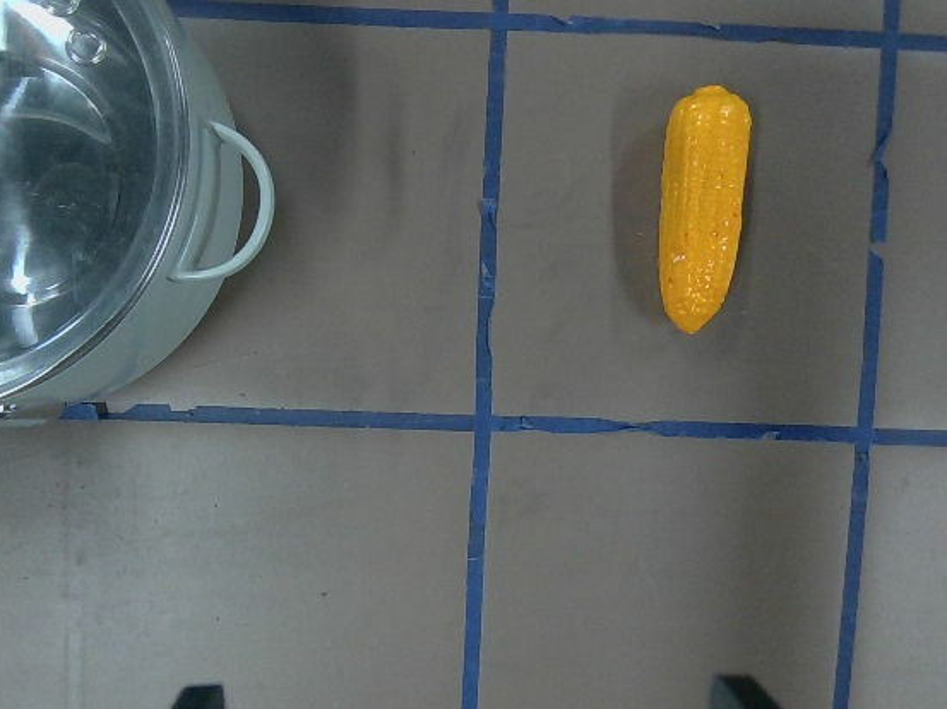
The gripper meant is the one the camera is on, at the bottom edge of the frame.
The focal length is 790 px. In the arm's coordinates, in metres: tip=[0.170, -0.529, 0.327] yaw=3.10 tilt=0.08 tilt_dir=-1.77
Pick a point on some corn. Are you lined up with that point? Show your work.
Corn: pixel (709, 120)
Spot straight below the gripper: (418, 499)
Error right in the picture ≈ 0.161 m
Error up in the picture ≈ 0.213 m
Picture right, in the arm's axes = (cos(yaw), sin(yaw)) = (cos(3.10), sin(3.10)) = (-0.999, 0.042)
Picture up, in the arm's axes = (-sin(yaw), cos(yaw)) = (-0.042, -0.999)
Move = error right × picture right + error up × picture up = 0.161 × (-0.999, 0.042) + 0.213 × (-0.042, -0.999) = (-0.170, -0.206) m
Goal = tip + move = (0.170, -0.529) + (-0.170, -0.206) = (0.000, -0.735) m
Length of the move = √((-0.170)² + (-0.206)²) = 0.267 m
Lined up (within 0.02 m)? 0.267 ≥ 0.02, so no
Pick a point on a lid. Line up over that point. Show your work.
Lid: pixel (19, 137)
Spot straight below the gripper: (418, 499)
Error right in the picture ≈ -0.196 m
Error up in the picture ≈ 0.192 m
Picture right, in the arm's axes = (cos(yaw), sin(yaw)) = (cos(3.10), sin(3.10)) = (-0.999, 0.042)
Picture up, in the arm's axes = (-sin(yaw), cos(yaw)) = (-0.042, -0.999)
Move = error right × picture right + error up × picture up = -0.196 × (-0.999, 0.042) + 0.192 × (-0.042, -0.999) = (0.188, -0.200) m
Goal = tip + move = (0.170, -0.529) + (0.188, -0.200) = (0.358, -0.729) m
Length of the move = √(0.188² + (-0.200)²) = 0.274 m
Lined up before the move (within 0.02 m)? 0.274 ≥ 0.02, so no
